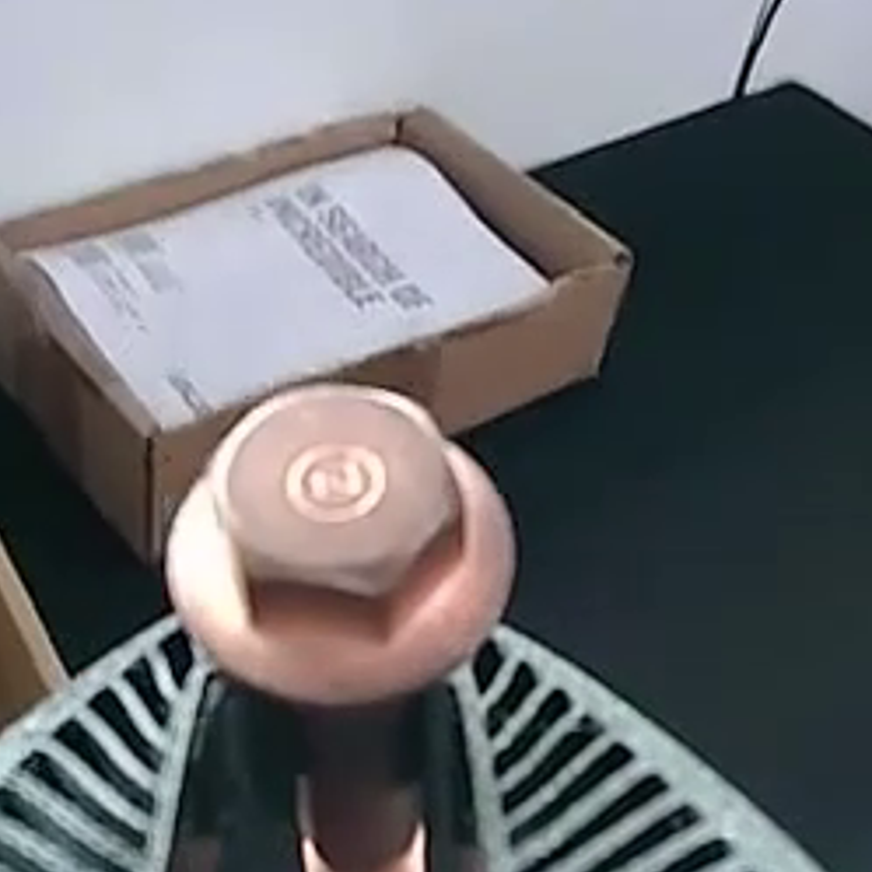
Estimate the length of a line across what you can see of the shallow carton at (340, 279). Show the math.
Physical size: about 20.9 cm
Endpoints: (25, 406), (555, 194)
Size in pixels = sqrt((555 - 25)^2 + (406 - 194)^2) = 571 px
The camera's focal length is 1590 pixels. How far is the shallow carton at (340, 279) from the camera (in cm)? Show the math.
Depth = focal length * physical size / size in pixels = 1590 * 20.9 / 571 = 58.2 cm
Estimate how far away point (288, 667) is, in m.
0.103
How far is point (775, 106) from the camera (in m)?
0.814
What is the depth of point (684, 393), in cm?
60.6
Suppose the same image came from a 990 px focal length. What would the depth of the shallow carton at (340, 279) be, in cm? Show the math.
Depth = focal length * physical size / size in pixels = 990 * 20.9 / 571 = 36.2 cm
